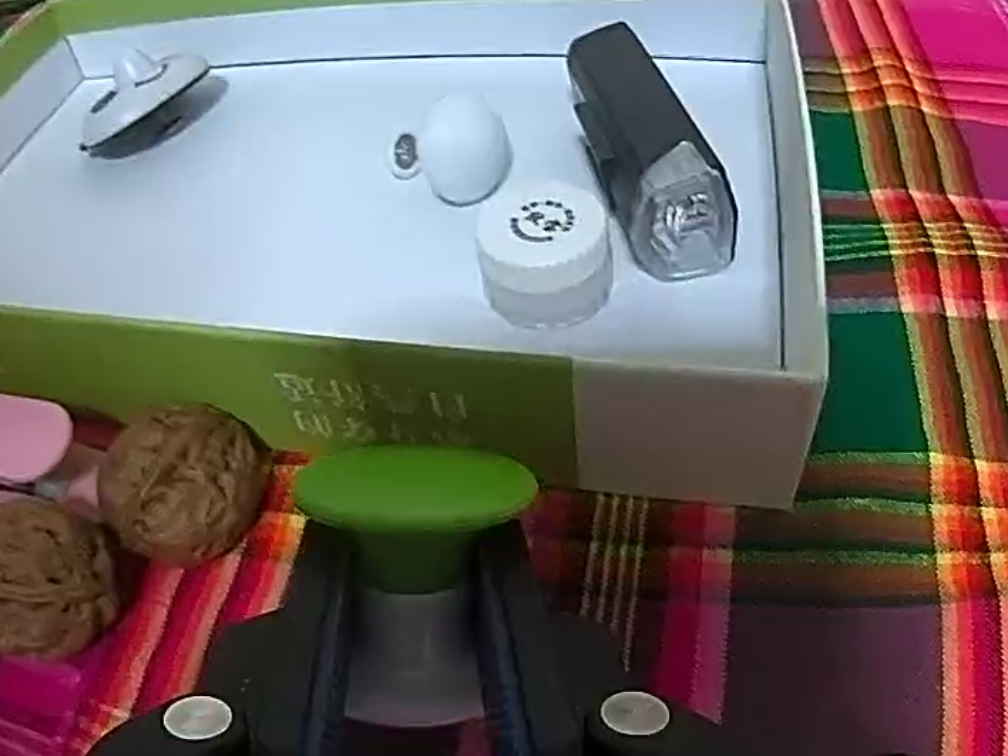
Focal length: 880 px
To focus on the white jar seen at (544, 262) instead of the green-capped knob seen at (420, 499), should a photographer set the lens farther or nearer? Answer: Farther
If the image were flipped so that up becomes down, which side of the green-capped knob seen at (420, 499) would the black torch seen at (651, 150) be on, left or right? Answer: Right
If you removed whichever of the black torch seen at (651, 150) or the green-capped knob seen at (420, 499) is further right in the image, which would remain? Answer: The green-capped knob
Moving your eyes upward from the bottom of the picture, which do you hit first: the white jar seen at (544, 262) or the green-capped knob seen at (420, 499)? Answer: The green-capped knob
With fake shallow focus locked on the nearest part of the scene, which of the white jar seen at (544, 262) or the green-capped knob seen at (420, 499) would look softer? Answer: The white jar
